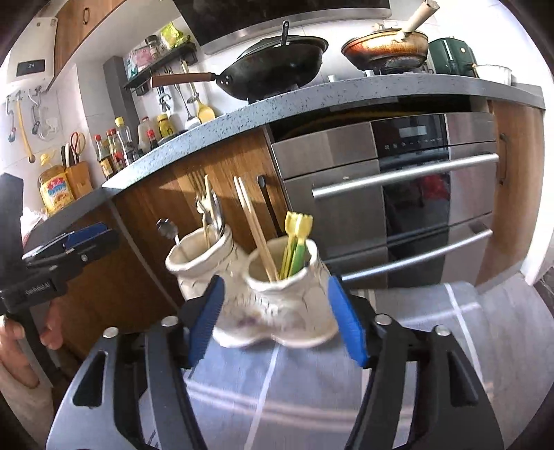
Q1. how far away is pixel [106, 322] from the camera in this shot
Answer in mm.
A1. 371 millimeters.

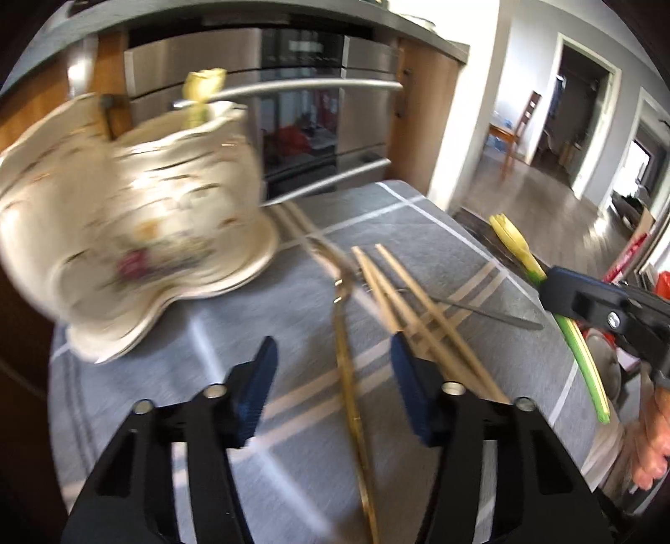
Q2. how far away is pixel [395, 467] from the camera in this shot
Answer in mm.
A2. 107 millimeters.

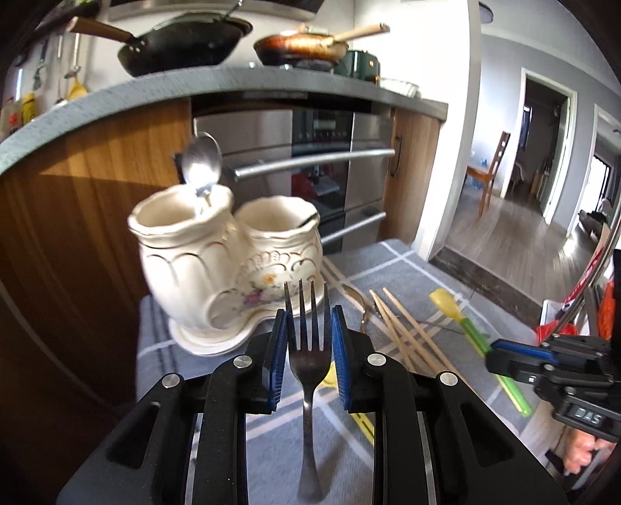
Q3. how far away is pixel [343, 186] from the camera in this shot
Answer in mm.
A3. 628 millimeters.

